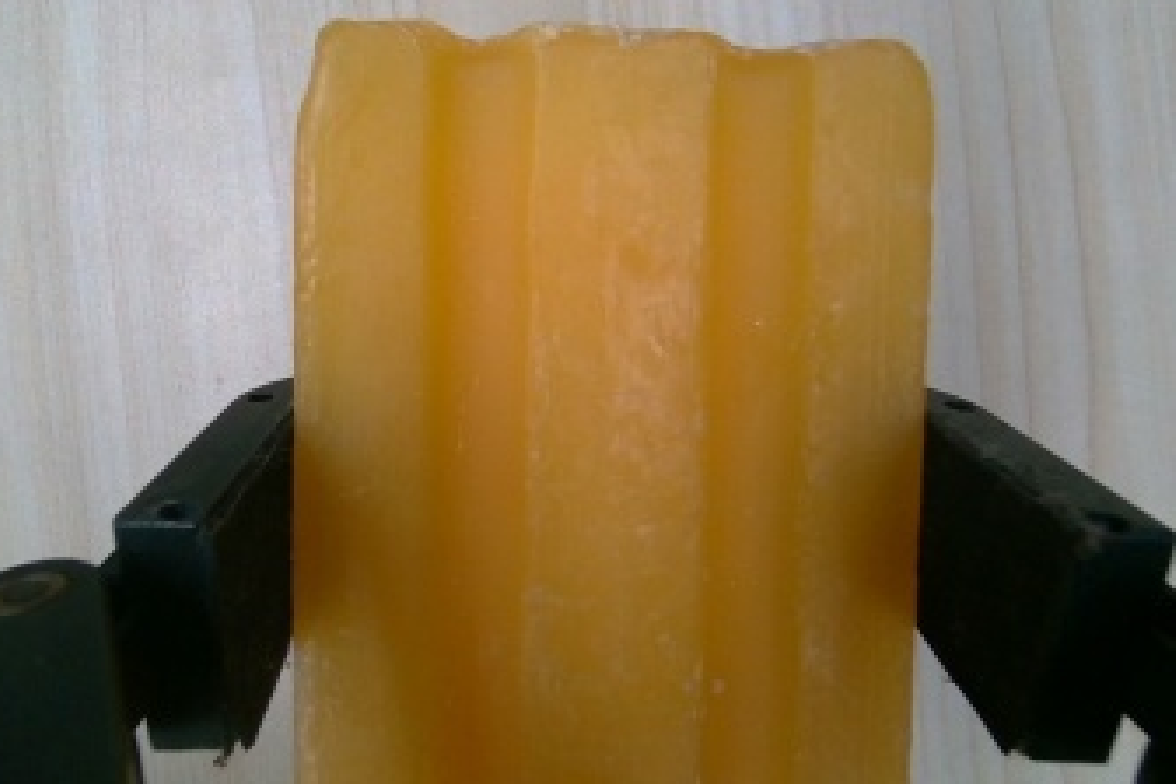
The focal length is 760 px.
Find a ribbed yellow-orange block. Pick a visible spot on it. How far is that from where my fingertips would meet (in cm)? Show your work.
Where the fingertips would meet: pixel (580, 407), depth ≈ 11.2 cm
Ribbed yellow-orange block: pixel (614, 400), depth ≈ 7.6 cm
Ahead = object depth − fingertip depth = 7.6 − 11.2 = -3.6 cm
Right of the fingertips ≈ 0.1 cm
Down from the fingertips ≈ -0.3 cm
Distance = √(ahead² + right² + down²) = √((-3.6)² + 0.1² + (-0.3)²) = 3.6 cm
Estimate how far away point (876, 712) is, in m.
0.077
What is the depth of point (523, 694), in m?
0.077
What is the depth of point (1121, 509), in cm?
6.6
